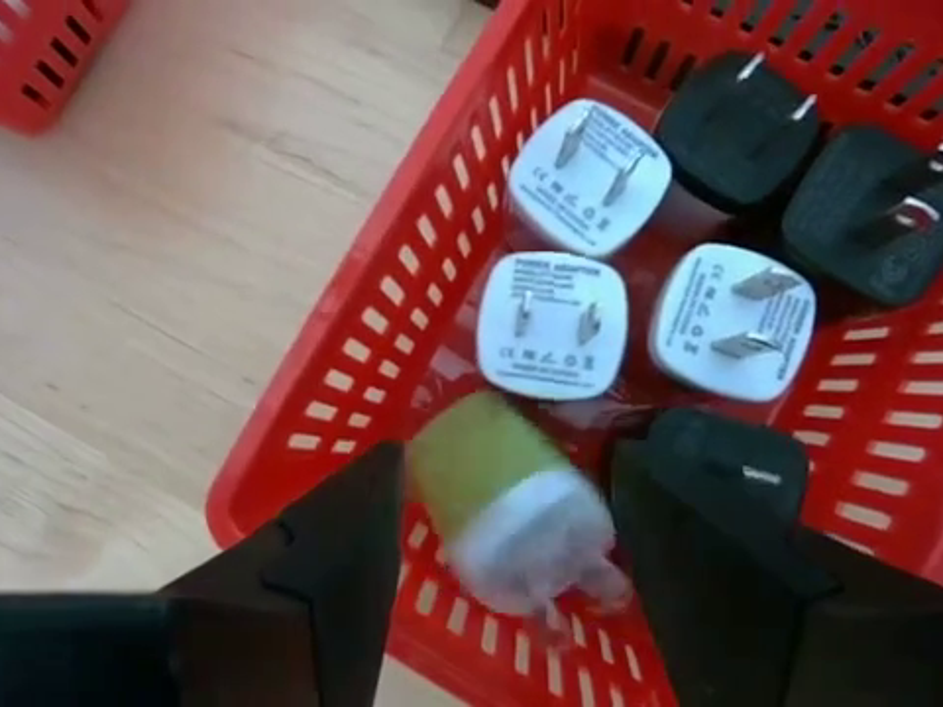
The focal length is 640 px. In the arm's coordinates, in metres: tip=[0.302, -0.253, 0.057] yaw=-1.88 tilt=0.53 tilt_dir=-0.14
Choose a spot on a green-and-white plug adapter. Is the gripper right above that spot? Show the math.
Green-and-white plug adapter: at (507, 503)
Spot straight below the gripper: (510, 467)
Offset right in the picture ≈ -0.001 m
Offset up in the picture ≈ -0.006 m
Picture right, in the arm's axes = (cos(yaw), sin(yaw)) = (cos(-1.88), sin(-1.88)) = (-0.304, -0.953)
Picture up, in the arm's axes = (-sin(yaw), cos(yaw)) = (0.953, -0.304)
Move = offset right · picture right + offset up · picture up = -0.001 · (-0.304, -0.953) + (-0.006) · (0.953, -0.304) = (-0.005, 0.003) m
New position = tip + move = (0.302, -0.253) + (-0.005, 0.003) = (0.297, -0.250) m
Distance to move = √((-0.005)² + 0.003²) = 0.006 m
Lined up (within 0.02 m)? 0.006 < 0.02, so yes
